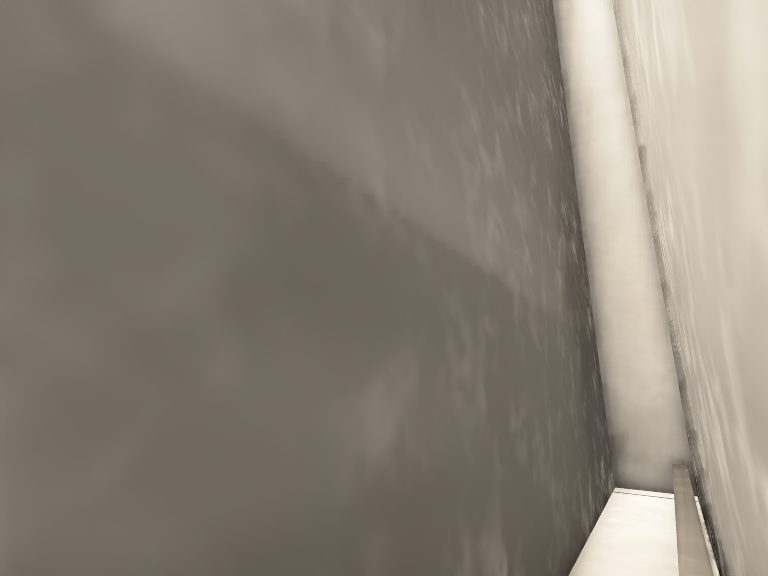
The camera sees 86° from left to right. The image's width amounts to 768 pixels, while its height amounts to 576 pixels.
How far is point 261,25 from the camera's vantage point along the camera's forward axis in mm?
184

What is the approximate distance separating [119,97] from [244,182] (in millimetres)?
48

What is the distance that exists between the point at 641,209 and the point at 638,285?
0.191 m

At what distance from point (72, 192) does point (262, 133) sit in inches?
3.21

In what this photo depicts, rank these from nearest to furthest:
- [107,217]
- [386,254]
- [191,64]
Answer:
[107,217], [191,64], [386,254]

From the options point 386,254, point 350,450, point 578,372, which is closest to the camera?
point 350,450

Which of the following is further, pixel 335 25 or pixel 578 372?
pixel 578 372

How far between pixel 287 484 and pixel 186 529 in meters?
0.042

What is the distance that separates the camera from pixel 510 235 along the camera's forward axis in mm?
484

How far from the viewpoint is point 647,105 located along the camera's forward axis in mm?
382

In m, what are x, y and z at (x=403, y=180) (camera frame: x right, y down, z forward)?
(0.013, -0.073, 0.278)

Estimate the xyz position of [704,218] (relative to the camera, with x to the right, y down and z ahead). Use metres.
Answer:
(0.123, -0.027, 0.158)

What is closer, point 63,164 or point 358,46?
point 63,164

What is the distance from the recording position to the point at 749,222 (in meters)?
0.094

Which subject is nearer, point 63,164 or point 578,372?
point 63,164

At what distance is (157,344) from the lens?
0.127 m

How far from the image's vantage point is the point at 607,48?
1134mm

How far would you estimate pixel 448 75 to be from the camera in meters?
0.382

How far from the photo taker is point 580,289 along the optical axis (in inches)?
35.54

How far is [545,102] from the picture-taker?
855mm

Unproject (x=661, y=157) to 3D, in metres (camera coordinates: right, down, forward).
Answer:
(0.216, -0.101, 0.318)

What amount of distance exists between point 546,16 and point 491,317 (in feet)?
3.482

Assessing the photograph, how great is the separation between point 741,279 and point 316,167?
16.9cm
